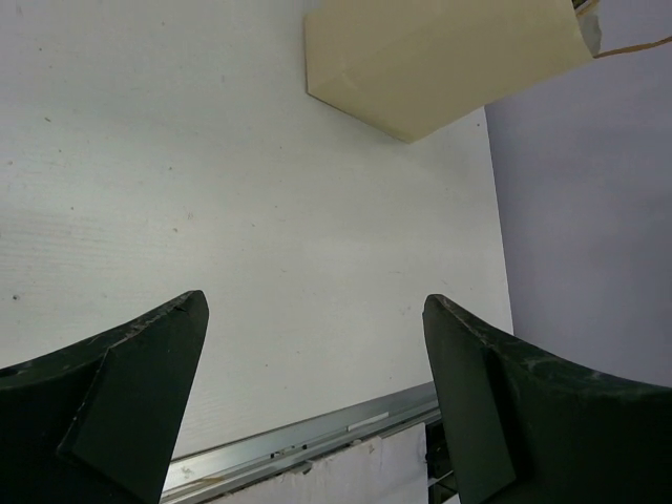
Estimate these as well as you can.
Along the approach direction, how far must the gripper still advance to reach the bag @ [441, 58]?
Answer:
13.3 in
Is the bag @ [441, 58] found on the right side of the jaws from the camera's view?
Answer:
Yes
